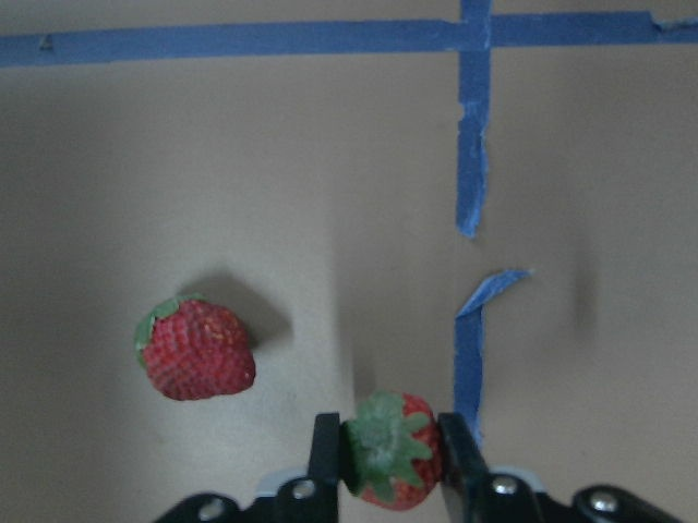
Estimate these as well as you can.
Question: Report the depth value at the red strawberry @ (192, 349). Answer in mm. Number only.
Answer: 145

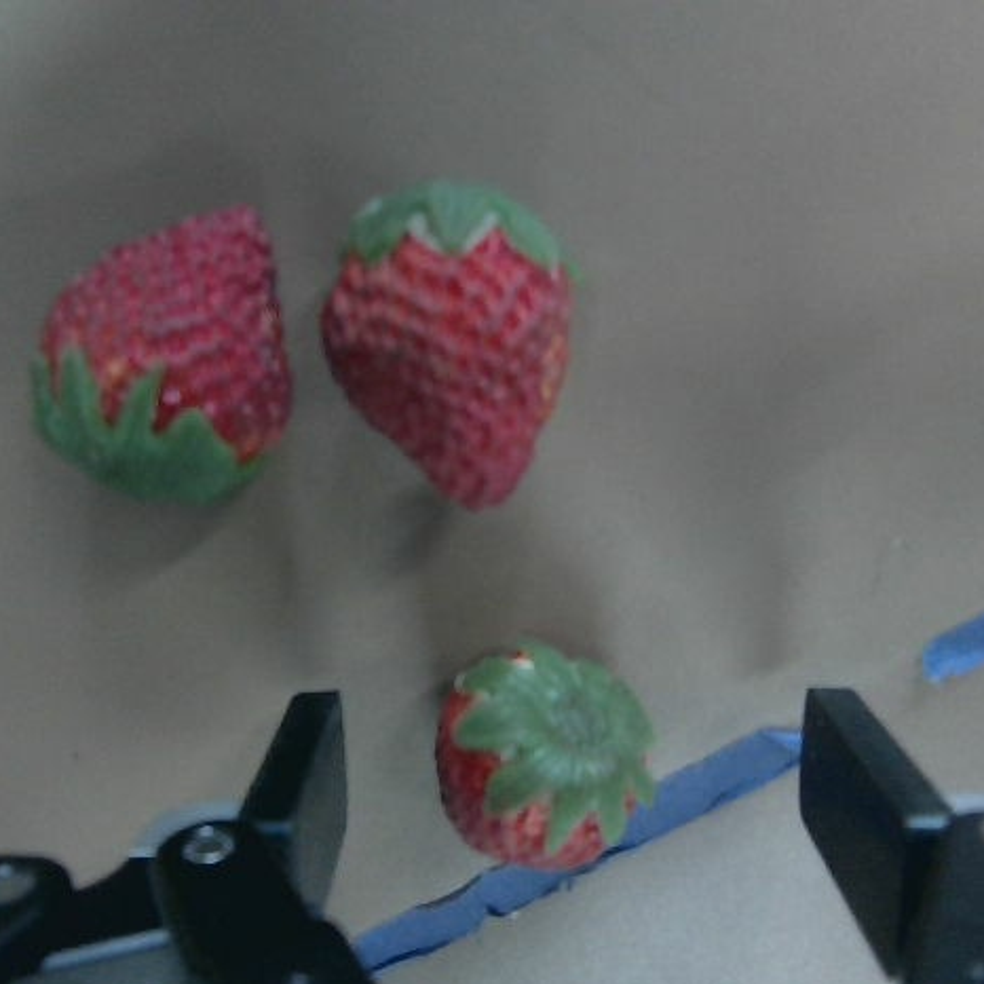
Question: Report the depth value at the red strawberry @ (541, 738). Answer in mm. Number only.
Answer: 134

